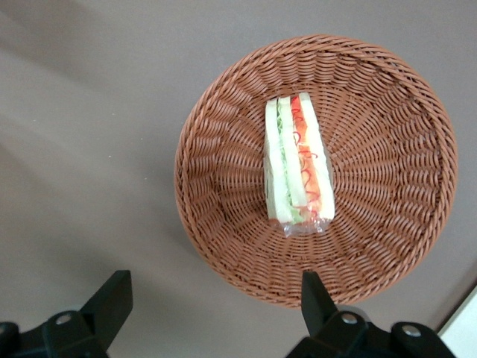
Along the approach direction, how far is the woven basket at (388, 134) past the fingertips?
183 mm

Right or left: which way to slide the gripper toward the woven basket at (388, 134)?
Right

